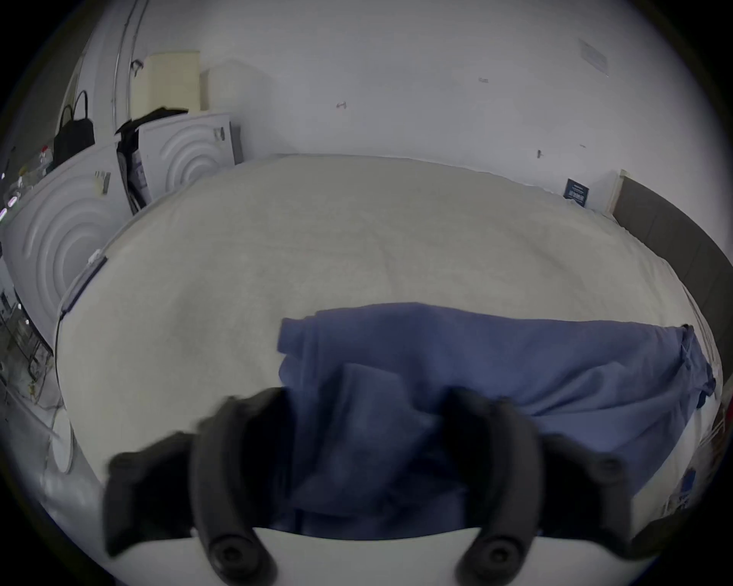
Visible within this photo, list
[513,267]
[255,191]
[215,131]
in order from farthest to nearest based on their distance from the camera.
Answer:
1. [215,131]
2. [255,191]
3. [513,267]

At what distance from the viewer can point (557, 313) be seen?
0.15 m

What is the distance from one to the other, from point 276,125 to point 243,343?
4.173 feet

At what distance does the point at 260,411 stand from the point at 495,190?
62.3cm

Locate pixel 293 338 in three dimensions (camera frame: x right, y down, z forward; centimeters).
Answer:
(-5.0, 3.0, 14.0)

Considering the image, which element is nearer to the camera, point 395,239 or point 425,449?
point 425,449

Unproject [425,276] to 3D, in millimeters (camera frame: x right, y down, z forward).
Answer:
(49, -15, 179)

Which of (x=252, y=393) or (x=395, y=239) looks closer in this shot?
(x=252, y=393)

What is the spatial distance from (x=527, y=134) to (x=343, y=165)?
91.9cm

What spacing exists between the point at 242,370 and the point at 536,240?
371 millimetres

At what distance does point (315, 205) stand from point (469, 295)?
24.8 centimetres

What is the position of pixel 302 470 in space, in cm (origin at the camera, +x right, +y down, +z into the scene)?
(-3.6, 9.9, 9.1)

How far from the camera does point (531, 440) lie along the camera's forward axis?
0.182 ft

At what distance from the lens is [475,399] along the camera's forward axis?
99mm

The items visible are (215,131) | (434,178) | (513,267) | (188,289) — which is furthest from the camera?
(215,131)

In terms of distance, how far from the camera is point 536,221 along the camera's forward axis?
309mm

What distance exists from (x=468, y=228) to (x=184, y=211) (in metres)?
0.55

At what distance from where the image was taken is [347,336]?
5.41 inches

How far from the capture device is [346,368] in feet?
0.41

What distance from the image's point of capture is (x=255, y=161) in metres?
0.78

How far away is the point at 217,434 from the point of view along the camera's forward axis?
0.06m

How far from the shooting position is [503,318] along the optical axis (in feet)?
0.50

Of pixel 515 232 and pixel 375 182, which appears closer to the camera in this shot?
pixel 515 232
